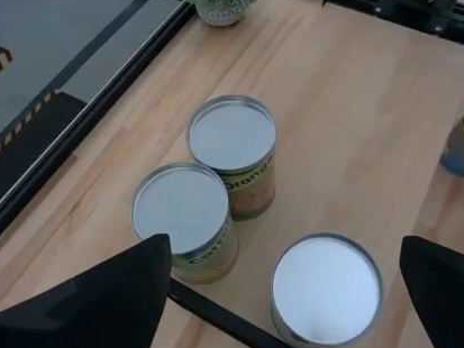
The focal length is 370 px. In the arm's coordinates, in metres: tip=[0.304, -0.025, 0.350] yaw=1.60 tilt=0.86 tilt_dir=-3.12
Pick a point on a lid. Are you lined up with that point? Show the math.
Lid: at (326, 289)
Where the gripper would land if it went straight down: (272, 337)
Error right in the picture ≈ 0.031 m
Error up in the picture ≈ 0.020 m
Picture right, in the arm's axes = (cos(yaw), sin(yaw)) = (cos(1.60), sin(1.60)) = (-0.029, 1.000)
Picture up, in the arm's axes = (-sin(yaw), cos(yaw)) = (-1.000, -0.029)
Move = error right × picture right + error up × picture up = 0.031 × (-0.029, 1.000) + 0.020 × (-1.000, -0.029) = (-0.021, 0.030) m
Goal = tip + move = (0.304, -0.025) + (-0.021, 0.030) = (0.283, 0.005) m
Length of the move = √((-0.021)² + 0.030²) = 0.037 m
Lined up (within 0.02 m)? 0.037 ≥ 0.02, so no
